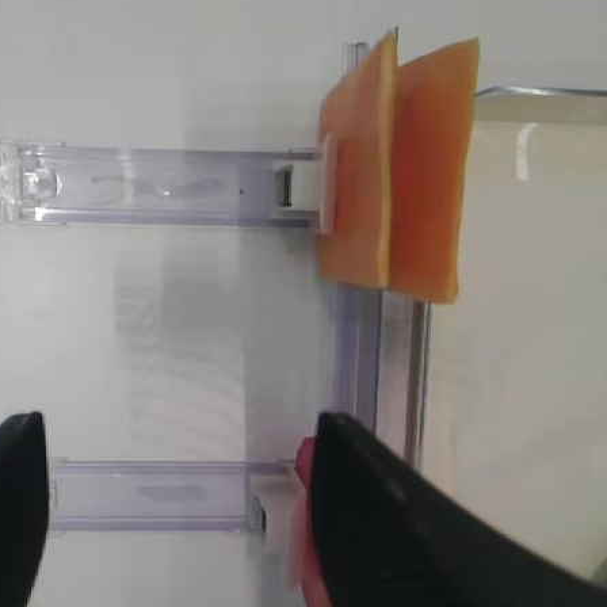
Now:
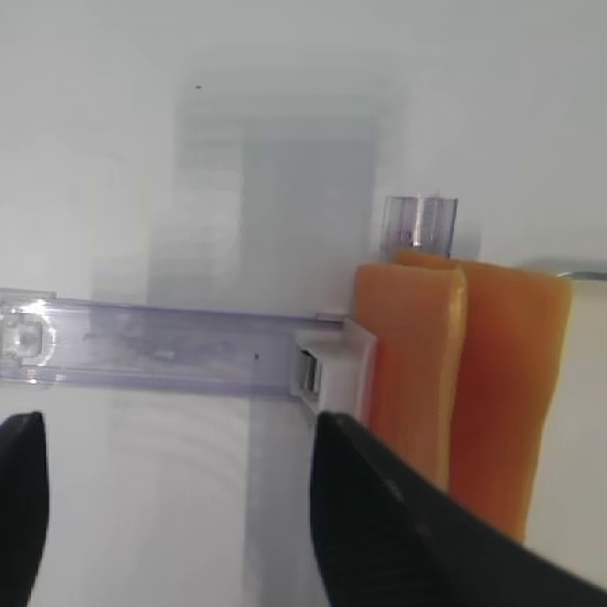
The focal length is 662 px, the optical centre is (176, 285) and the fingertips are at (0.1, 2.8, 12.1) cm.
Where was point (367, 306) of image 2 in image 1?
[329, 123]
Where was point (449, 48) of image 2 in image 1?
out of view
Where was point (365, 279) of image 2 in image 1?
[326, 104]
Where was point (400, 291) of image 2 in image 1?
[350, 85]
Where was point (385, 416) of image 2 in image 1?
[344, 208]
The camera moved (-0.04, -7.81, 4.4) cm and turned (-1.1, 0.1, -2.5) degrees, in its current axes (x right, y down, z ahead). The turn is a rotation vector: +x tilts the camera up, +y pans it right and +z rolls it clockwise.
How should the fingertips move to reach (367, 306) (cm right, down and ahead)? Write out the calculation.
Same point in image 1: (329, 123)
Lens distortion: small
Without the rotation = (329, 123) rotated by (1.1, -0.1, 2.5) degrees = (336, 116)
Shift in y = 116 - 306 = -190 px
Pixels from centre = 116 - 285 = -169 px
Depth = (focal length * move down - pixels from centre * move ahead) / shift = (662 * (-7.81) - (-169) * 4.4) / (-190) = (-5170.22 - (-743.6)) / (-190) = -4426.62 / (-190) = 23.3 cm
Right of the camera = (x - centre x) * depth / focal length = (367 - 176) * 23.3 / 662 = 6.7 cm
Down from the camera = (y - centre y) * depth / focal length = (306 - 285) * 23.3 / 662 = 0.7 cm
From the fingertips = (right, down, depth) - fingertips = (6.7, 0.7, 23.3) - (0.1, 2.8, 12.1) = (6.6, -2.1, 11.2) cm
Between the fingers? no
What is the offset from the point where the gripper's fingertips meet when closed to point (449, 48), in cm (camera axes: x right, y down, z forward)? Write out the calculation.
Same point in image 1: out of view, so can't triangulate
Depth by eye ~ 25.2 cm
Right of the camera ~ 10.3 cm
Down from the camera ~ -8.9 cm
From the fingertips = (right, down, depth) - fingertips = (10.3, -8.9, 25.2) - (0.1, 2.8, 12.1) = (10.2, -11.7, 13.1) cm
Between the fingers? no
